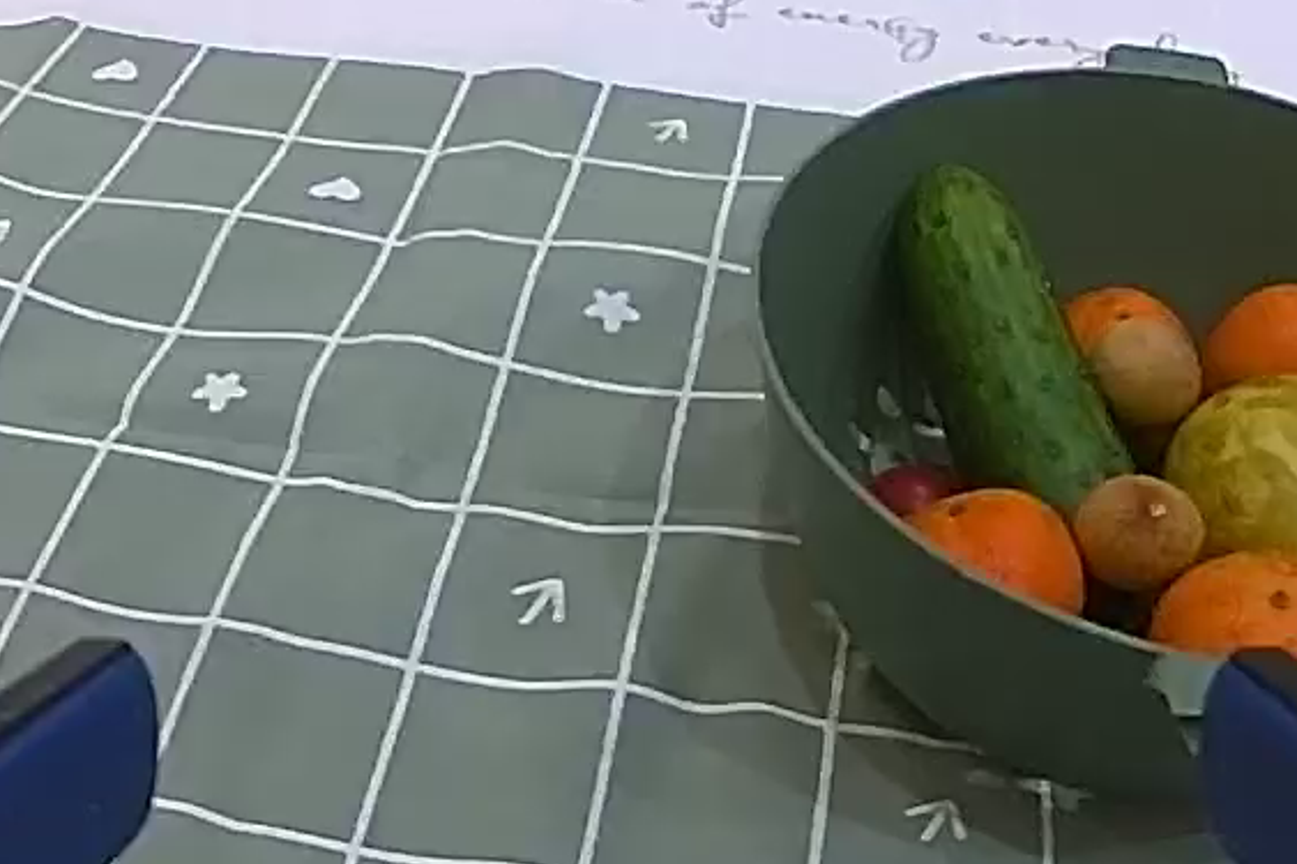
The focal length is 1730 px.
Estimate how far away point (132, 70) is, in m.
0.565
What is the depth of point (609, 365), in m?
0.453
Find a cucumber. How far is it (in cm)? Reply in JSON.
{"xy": [1024, 420], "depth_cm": 37.5}
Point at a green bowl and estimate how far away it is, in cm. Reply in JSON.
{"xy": [1189, 190], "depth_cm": 43.5}
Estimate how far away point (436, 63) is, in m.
0.576
